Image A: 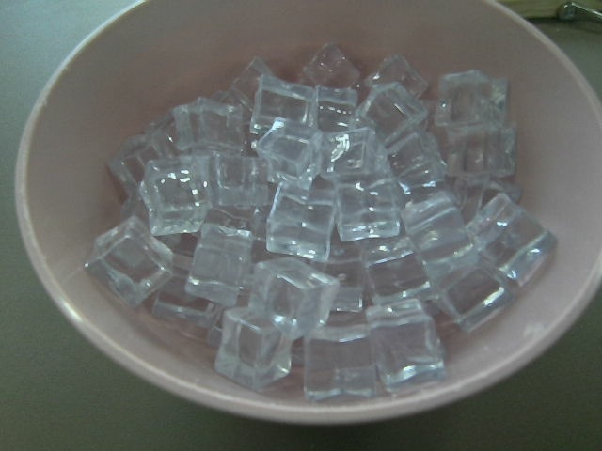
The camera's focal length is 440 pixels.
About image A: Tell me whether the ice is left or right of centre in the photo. Left
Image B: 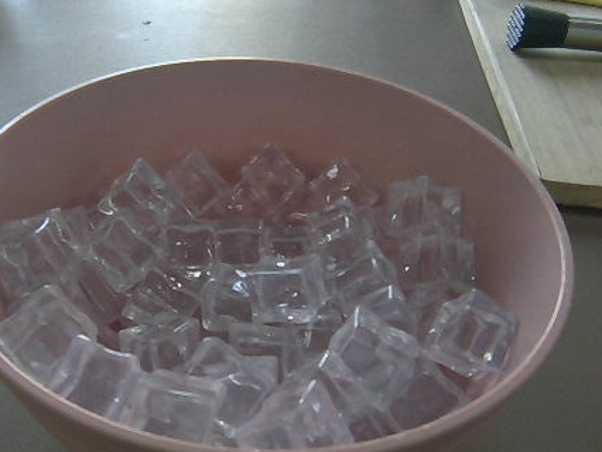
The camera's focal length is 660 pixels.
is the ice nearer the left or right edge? Right
